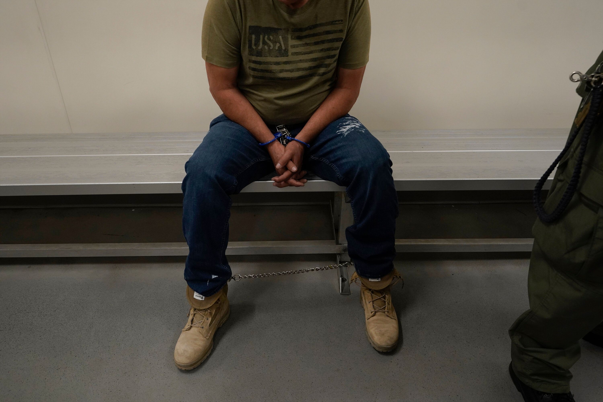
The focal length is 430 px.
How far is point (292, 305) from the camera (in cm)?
136.0
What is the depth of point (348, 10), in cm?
111.1
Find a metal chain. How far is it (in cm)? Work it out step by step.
Pixel: (290, 272)
Endpoints: (228, 279), (353, 264)
Apparent span = √((353 - 228)² + (279 - 264)²) = 126 px
Actual span ≈ 41.3 cm
Depth = focal length · actual span / apparent span = 430 · 41.3 / 126 = 140.9 cm
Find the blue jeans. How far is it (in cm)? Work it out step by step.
Pixel: (252, 163)
Endpoints: (184, 201), (394, 187)
Apparent span = √((394 - 184)² + (201 - 187)²) = 210 px
Actual span ≈ 56.1 cm
Depth = focal length · actual span / apparent span = 430 · 56.1 / 210 = 114.9 cm
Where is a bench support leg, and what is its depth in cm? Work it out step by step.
Pixel: (340, 235)
Endpoints: (341, 192), (344, 294)
Apparent span = √((344 - 341)² + (294 - 192)²) = 102 px
Actual span ≈ 33.8 cm
Depth = focal length · actual span / apparent span = 430 · 33.8 / 102 = 142.5 cm
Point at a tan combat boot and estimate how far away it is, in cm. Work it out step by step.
Pixel: (201, 327)
Endpoints: (183, 369), (224, 285)
Apparent span = √((224 - 183)² + (369 - 285)²) = 93 px
Actual span ≈ 26.0 cm
Depth = focal length · actual span / apparent span = 430 · 26.0 / 93 = 120.2 cm
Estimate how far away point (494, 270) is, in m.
1.50
